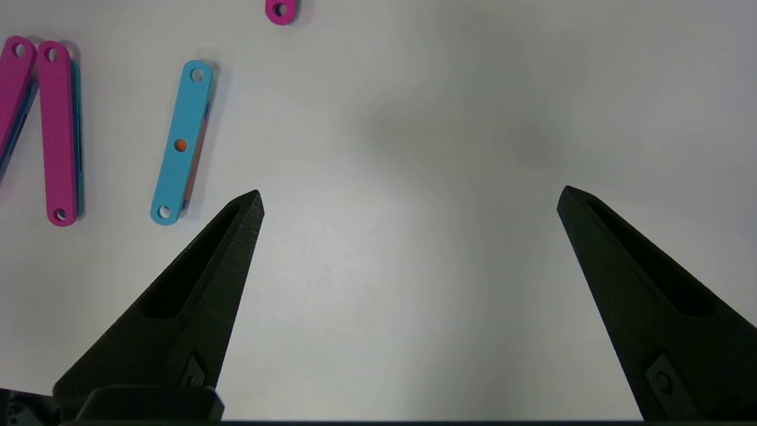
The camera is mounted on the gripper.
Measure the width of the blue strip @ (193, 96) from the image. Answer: 2.1cm.
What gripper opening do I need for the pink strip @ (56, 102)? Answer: 2.2cm.
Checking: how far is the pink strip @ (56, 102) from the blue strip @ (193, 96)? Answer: 9.7cm.
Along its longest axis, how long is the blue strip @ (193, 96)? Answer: 11.9cm.
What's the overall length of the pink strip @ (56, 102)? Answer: 12.8cm.
